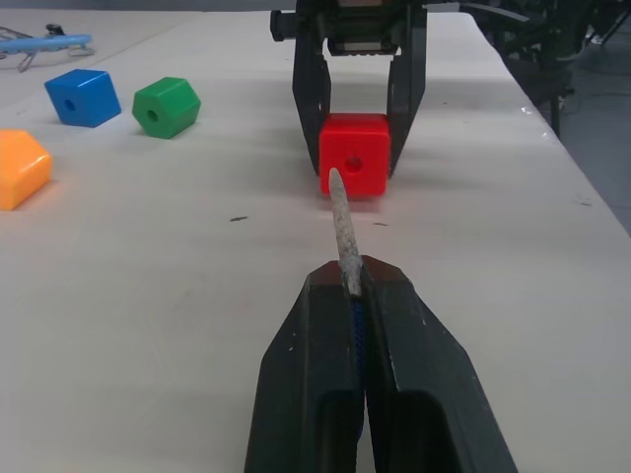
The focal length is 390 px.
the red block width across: 0.03 m
